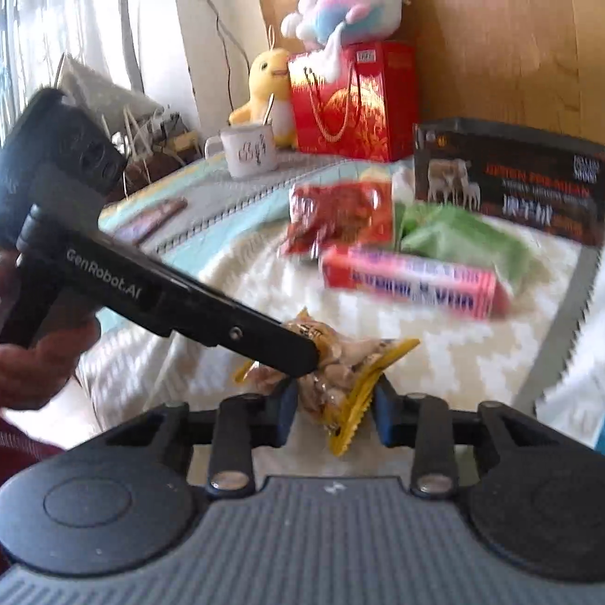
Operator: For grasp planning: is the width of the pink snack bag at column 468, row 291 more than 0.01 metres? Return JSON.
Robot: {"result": true}
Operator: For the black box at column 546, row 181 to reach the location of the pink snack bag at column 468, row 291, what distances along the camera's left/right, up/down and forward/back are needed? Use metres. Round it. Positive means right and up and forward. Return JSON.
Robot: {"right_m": -0.11, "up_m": -0.10, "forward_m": -0.06}
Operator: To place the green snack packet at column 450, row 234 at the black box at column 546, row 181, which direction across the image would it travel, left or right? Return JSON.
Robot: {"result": "right"}
